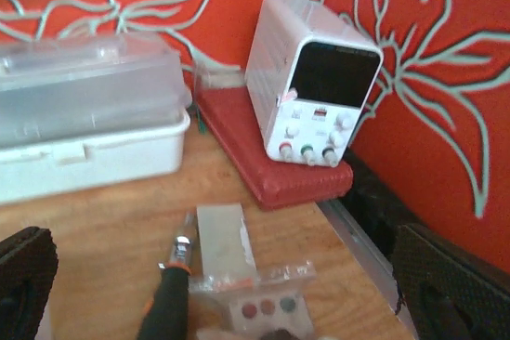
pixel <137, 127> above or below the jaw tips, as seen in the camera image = above
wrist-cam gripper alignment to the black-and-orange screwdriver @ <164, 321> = 4.3 centimeters to the left; 17.7 centimeters down
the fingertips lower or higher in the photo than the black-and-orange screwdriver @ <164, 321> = higher
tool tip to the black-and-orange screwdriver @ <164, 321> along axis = 9.4 centimeters
